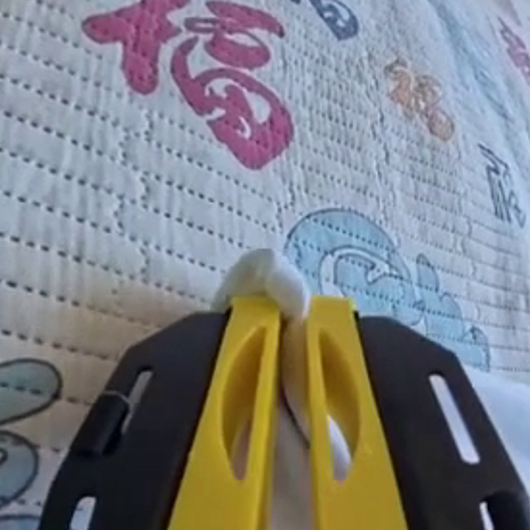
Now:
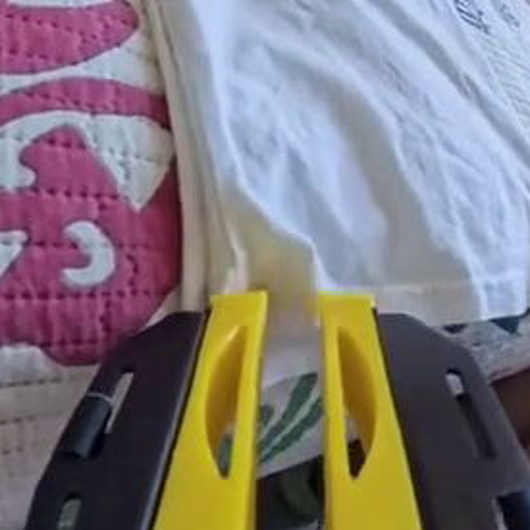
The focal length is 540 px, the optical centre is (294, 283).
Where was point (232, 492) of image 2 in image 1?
moved
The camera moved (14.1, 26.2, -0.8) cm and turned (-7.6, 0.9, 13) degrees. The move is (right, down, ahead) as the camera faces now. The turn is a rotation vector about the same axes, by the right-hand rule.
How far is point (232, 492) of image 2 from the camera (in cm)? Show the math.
In image 1: it moved, so can't triangulate
Estimated depth ≈ 7.6 cm
